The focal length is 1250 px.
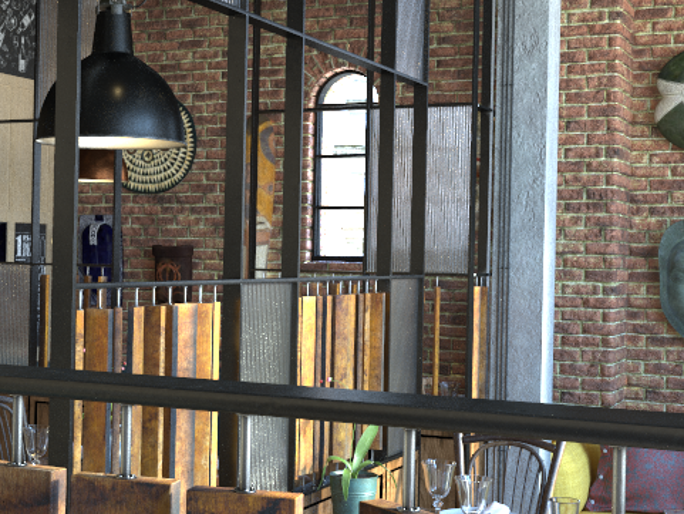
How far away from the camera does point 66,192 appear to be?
2423mm

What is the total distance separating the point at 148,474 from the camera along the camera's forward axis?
2.75 metres

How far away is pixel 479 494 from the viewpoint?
327 centimetres

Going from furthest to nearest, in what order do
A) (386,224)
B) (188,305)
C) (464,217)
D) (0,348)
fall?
(0,348) → (464,217) → (386,224) → (188,305)

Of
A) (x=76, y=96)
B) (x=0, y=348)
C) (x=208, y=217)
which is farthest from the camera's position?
(x=208, y=217)

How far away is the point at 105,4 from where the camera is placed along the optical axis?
422 centimetres

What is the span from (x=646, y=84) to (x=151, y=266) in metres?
3.02

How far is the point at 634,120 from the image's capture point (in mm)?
6434

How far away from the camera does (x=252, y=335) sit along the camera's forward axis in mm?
3195

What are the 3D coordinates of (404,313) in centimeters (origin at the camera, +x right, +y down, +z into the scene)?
(21, 19, 426)

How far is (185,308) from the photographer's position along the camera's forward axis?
2881 millimetres

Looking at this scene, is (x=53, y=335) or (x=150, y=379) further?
(x=53, y=335)

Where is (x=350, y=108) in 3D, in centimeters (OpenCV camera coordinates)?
(3, -60, 510)

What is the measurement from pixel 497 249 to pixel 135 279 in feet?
10.0

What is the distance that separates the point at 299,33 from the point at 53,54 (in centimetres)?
262

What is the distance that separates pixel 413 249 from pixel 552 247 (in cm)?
100

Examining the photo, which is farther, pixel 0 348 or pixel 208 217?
pixel 208 217

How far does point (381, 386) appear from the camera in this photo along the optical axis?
13.2ft

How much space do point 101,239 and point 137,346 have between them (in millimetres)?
4940

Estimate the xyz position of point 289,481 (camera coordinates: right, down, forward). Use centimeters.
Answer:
(-14, 61, 341)

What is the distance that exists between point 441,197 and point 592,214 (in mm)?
1438

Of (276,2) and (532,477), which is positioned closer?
(532,477)

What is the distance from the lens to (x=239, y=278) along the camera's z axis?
3091 mm
